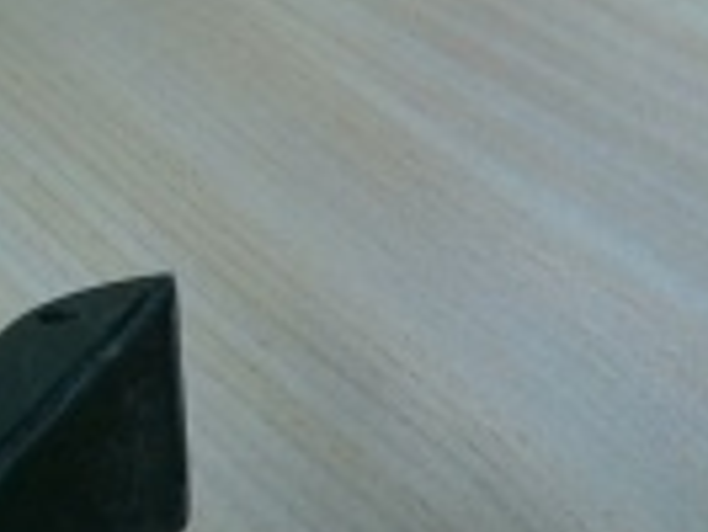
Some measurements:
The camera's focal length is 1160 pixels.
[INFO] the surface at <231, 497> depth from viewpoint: 0.134 meters
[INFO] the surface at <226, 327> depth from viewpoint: 0.145 meters
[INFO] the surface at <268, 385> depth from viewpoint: 0.140 meters
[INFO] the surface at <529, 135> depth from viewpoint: 0.150 meters
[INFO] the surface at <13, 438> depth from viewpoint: 0.073 meters
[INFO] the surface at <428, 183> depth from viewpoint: 0.149 meters
